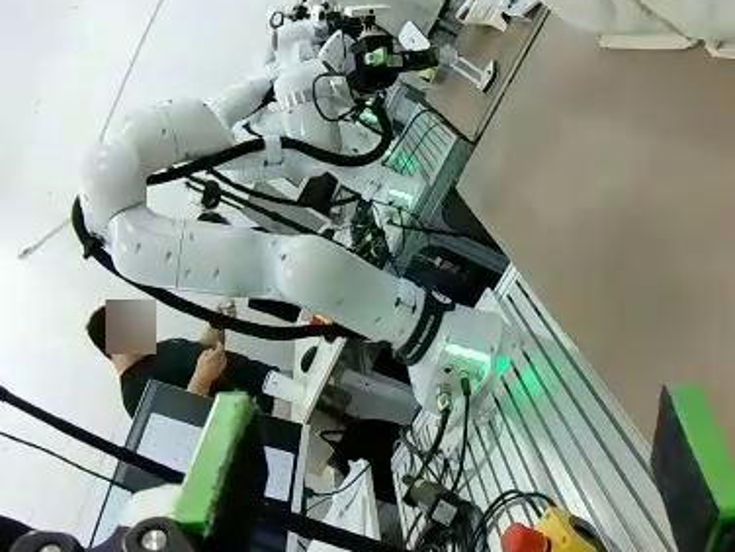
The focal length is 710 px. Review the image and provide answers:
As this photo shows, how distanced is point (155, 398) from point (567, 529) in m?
0.986

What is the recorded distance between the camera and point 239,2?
4.360m

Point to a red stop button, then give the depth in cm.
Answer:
(528, 545), 68.7 cm

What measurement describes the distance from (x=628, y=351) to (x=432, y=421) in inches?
26.38

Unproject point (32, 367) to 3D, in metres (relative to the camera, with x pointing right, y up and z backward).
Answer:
(-1.852, -0.516, -3.610)

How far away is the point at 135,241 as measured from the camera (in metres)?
1.014

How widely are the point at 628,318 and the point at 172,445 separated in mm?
1003

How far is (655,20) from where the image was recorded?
65.6 centimetres

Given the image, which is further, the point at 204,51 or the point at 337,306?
the point at 204,51

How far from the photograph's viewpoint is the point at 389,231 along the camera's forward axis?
2.219 m

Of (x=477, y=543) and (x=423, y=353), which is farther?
(x=423, y=353)

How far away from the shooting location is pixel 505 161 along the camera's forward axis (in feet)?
3.533

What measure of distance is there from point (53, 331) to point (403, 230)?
2708mm

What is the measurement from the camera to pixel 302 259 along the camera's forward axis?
1034 mm

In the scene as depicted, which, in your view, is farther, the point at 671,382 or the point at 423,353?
the point at 423,353

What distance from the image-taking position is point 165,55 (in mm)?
4438

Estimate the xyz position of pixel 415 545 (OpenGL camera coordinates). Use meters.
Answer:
(0.065, -0.420, -1.057)

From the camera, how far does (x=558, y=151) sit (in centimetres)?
89.6
